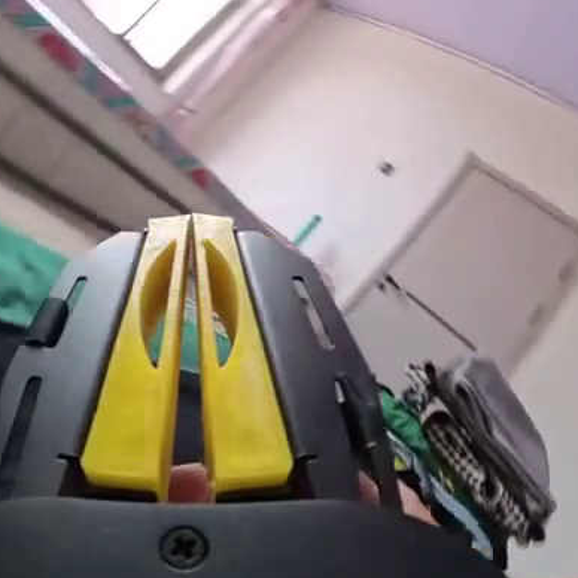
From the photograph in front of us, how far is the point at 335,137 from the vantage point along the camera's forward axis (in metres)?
4.860

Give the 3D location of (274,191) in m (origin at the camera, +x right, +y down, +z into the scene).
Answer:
(-0.148, -1.145, 4.892)

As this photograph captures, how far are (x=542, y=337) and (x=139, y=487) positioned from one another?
171.47 inches

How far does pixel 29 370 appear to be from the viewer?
71mm

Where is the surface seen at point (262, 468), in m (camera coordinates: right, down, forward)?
(-0.003, 0.031, 0.069)

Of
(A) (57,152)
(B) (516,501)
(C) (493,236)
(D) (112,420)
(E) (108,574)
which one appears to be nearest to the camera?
(E) (108,574)

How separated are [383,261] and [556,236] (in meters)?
1.808

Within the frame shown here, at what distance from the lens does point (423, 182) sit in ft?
14.411

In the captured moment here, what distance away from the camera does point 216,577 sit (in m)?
0.048

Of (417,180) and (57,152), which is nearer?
(57,152)

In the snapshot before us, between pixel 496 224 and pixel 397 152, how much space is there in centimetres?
135.6

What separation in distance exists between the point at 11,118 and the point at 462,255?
13.067ft

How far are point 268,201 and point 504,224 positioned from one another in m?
2.605

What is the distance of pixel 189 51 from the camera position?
4651 mm

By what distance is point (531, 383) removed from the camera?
11.763 feet

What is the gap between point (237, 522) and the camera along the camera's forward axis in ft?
0.178

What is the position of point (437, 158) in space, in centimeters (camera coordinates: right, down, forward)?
(167.4, -136.5, 440.8)

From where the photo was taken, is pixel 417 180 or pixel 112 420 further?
pixel 417 180

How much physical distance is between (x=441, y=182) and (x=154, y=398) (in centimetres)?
470.3

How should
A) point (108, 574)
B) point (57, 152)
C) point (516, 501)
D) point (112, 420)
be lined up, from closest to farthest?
point (108, 574), point (112, 420), point (516, 501), point (57, 152)

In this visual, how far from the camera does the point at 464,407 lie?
1227 millimetres

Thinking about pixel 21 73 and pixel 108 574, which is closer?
pixel 108 574

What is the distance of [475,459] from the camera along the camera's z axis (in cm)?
117.9
